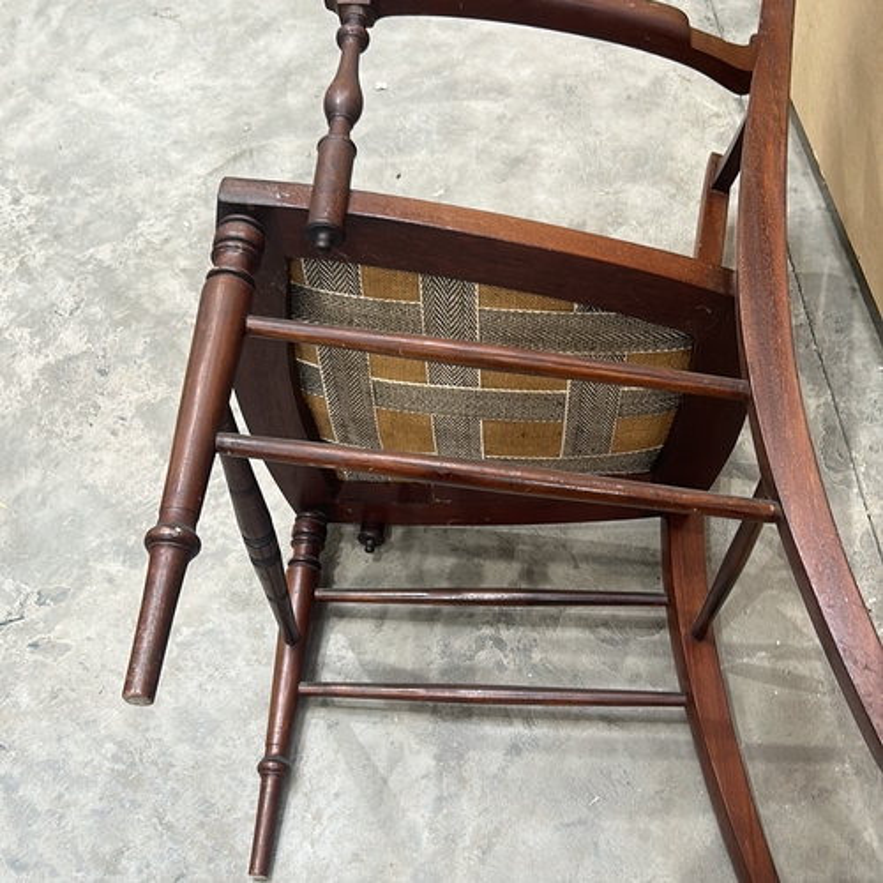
What distance separates the chair leg at pixel x=195, y=442 from the camera (inches)?
Approximately 41.1 inches.
